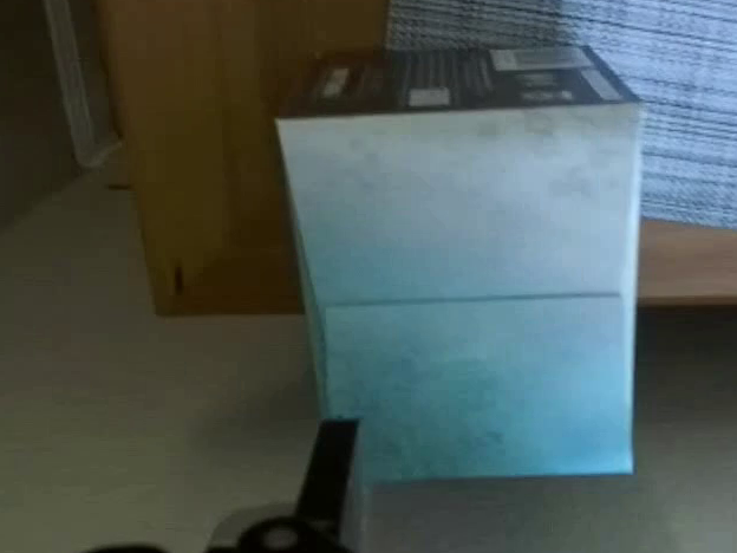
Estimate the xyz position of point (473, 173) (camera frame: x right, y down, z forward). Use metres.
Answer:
(0.031, -0.030, 0.258)

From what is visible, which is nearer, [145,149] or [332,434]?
[332,434]

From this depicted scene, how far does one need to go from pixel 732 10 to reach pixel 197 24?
0.216 m

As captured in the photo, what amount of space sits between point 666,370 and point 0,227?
0.637 metres

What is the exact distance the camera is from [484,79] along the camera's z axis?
29.4 cm

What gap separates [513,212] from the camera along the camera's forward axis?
0.261 metres

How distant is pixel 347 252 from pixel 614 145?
8.6 cm

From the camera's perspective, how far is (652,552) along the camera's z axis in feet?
1.136

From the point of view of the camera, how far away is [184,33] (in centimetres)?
36.6

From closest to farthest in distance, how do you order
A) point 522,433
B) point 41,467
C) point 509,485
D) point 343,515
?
1. point 343,515
2. point 522,433
3. point 509,485
4. point 41,467

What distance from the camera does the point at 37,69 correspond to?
95.7 cm

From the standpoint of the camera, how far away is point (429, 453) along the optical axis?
0.971 feet

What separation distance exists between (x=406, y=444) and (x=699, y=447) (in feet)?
0.628

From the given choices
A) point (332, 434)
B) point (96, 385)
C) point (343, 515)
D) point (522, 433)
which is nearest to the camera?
point (343, 515)

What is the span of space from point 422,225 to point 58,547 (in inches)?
9.35

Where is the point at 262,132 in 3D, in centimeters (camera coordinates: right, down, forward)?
(-4.4, -6.1, 38.0)

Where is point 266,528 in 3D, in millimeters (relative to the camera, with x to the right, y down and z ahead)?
(-13, 34, 114)

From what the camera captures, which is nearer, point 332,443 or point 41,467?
point 332,443

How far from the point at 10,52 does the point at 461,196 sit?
0.773 metres

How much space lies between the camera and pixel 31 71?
94.5 centimetres

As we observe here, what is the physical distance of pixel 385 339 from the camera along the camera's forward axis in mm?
281

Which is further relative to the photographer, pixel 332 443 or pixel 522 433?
pixel 522 433

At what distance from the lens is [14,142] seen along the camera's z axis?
0.892 m
